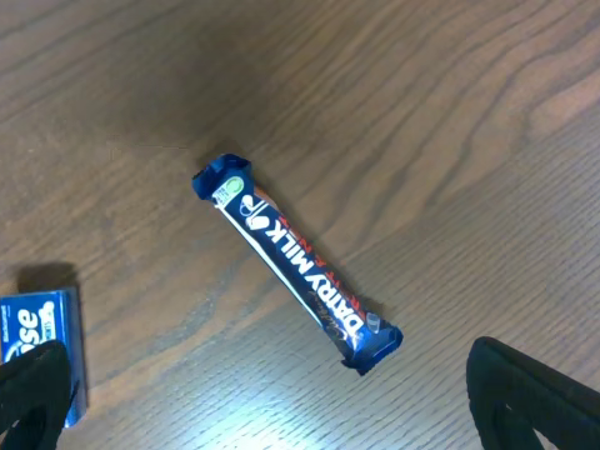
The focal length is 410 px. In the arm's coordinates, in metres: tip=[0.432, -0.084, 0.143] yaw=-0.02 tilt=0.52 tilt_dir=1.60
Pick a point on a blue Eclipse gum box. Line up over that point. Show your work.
Blue Eclipse gum box: pixel (39, 314)
Going straight down, the gripper lands at: (270, 304)
Error right in the picture ≈ -0.131 m
Error up in the picture ≈ -0.006 m
Picture right, in the arm's axes = (cos(yaw), sin(yaw)) = (cos(-0.02), sin(-0.02)) = (1.000, -0.020)
Picture up, in the arm's axes = (-sin(yaw), cos(yaw)) = (0.020, 1.000)
Move = error right × picture right + error up × picture up = -0.131 × (1.000, -0.020) + (-0.006) × (0.020, 1.000) = (-0.131, -0.003) m
Target = tip + move = (0.432, -0.084) + (-0.131, -0.003) = (0.301, -0.087) m
Distance to move = √((-0.131)² + (-0.003)²) = 0.131 m
Lined up already (within 0.02 m)? 0.131 ≥ 0.02, so no
